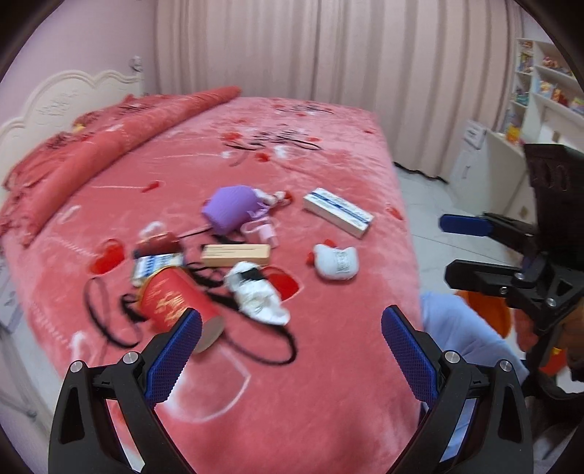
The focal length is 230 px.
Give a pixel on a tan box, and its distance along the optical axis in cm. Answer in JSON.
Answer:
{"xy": [235, 254], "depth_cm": 29.1}

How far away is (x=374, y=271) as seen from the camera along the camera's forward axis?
0.982 feet

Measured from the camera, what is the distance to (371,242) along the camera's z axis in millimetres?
340

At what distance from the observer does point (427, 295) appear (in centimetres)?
33.4

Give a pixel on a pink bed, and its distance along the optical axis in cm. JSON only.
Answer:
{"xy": [329, 383], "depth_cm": 19.0}

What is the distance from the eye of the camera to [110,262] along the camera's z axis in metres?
0.285

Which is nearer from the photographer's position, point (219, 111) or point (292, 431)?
point (292, 431)

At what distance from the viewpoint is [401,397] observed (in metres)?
0.183

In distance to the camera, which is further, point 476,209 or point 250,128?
point 476,209

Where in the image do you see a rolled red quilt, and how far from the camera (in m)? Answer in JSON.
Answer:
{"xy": [110, 146], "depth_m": 0.549}

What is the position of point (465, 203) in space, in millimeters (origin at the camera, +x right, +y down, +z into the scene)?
(1408, -382, 1364)

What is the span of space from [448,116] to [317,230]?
1882 mm

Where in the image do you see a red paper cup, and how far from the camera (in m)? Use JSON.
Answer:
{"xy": [172, 299], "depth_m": 0.190}

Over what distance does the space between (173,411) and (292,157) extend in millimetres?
572

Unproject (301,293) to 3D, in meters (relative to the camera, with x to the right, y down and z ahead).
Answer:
(0.014, 0.051, 0.267)

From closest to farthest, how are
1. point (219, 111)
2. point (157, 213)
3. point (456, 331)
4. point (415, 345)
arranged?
point (415, 345)
point (456, 331)
point (157, 213)
point (219, 111)

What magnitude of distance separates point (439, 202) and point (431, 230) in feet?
1.508

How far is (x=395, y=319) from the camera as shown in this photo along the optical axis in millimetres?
94

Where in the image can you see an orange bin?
[489, 310]

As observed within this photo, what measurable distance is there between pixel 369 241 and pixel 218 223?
0.760 ft

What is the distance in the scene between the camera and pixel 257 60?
52.37 inches

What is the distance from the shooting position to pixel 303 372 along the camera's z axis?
7.78 inches
